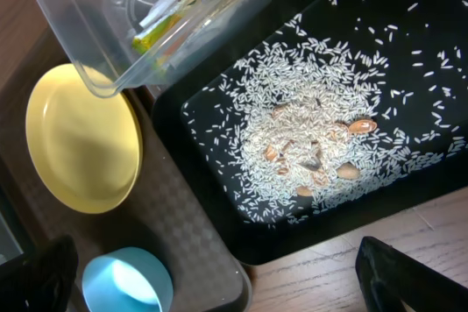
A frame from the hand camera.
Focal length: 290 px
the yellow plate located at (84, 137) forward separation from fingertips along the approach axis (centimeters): 26.9
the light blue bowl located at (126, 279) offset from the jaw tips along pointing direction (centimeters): 20.6
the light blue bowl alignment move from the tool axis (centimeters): 11.8 to the left, then 23.8 down
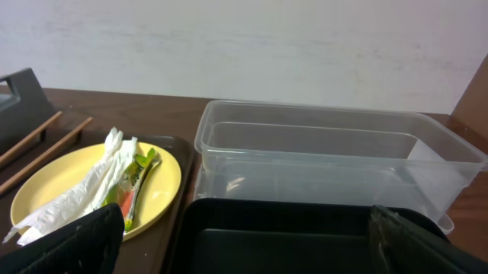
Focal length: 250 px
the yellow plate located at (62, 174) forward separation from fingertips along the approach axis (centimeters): 20.7
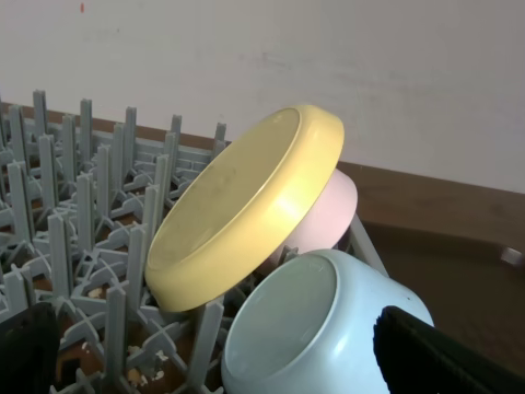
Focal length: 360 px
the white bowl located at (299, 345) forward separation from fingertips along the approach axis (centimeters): 4.0
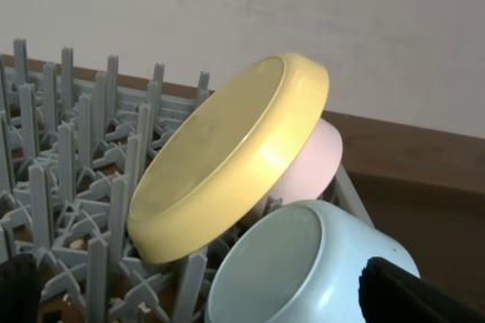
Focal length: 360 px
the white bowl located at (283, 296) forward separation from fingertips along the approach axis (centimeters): 4.0
